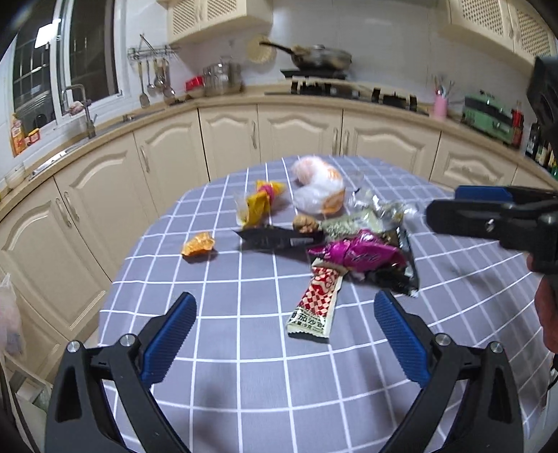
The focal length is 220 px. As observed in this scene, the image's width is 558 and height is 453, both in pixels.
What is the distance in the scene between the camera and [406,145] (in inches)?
28.33

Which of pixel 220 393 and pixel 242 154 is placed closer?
pixel 220 393

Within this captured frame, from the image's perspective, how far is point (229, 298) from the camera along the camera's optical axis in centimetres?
18.1

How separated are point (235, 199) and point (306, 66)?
1035 mm

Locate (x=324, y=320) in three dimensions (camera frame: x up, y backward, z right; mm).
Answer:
(-72, -158, 35)

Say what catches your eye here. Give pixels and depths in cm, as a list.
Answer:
- grey-blue checked cloth (246, 368): 13.1 cm
- small orange scrap (198, 244): 22.2 cm
- flat red-and-white checked sachet (316, 301): 16.8 cm
- crumpled magenta foil wrapper (356, 254): 17.6 cm

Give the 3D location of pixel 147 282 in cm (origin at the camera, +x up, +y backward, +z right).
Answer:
(-5.6, -19.3, -13.5)

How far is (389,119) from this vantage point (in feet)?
2.292

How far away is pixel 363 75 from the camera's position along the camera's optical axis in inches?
41.02

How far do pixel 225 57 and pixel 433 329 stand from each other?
1665 mm

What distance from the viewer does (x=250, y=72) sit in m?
1.337

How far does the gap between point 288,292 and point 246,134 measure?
3.332 ft

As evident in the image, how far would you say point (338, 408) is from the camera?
4.07 inches

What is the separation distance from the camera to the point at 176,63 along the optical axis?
128.4cm

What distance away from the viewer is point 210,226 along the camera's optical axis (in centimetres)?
26.2

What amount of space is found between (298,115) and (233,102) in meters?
0.356

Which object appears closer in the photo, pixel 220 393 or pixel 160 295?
pixel 220 393

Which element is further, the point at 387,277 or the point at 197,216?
the point at 197,216
